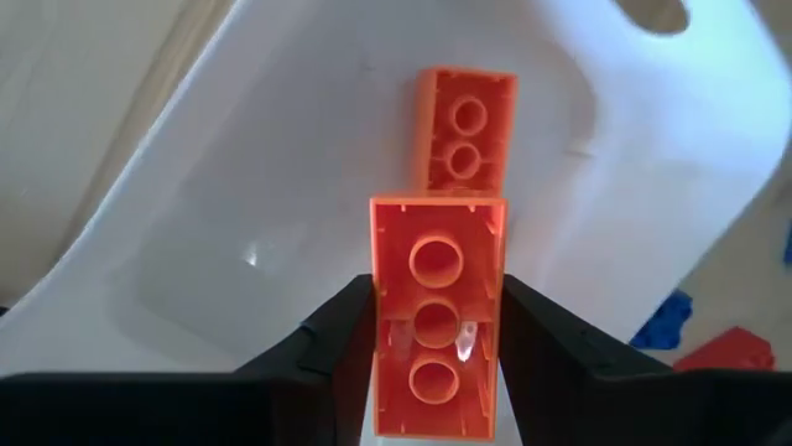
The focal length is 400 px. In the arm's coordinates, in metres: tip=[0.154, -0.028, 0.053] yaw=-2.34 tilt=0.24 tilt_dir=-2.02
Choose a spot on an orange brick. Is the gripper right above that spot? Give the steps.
Orange brick: at (436, 310)
Going straight down, the gripper lands at: (436, 296)
Offset right in the picture: about -0.004 m
Offset up in the picture: about 0.001 m
Picture right, in the arm's axes = (cos(yaw), sin(yaw)) = (cos(-2.34), sin(-2.34)) = (-0.696, -0.718)
Picture up, in the arm's axes = (-sin(yaw), cos(yaw)) = (0.718, -0.696)
Move = offset right * picture right + offset up * picture up = -0.004 * (-0.696, -0.718) + 0.001 * (0.718, -0.696) = (0.004, 0.002) m
Goal = tip + move = (0.154, -0.028) + (0.004, 0.002) = (0.158, -0.026) m
Distance to move = sqrt(0.004^2 + 0.002^2) = 0.004 m
Lined up (within 0.02 m)? 0.004 < 0.02, so yes
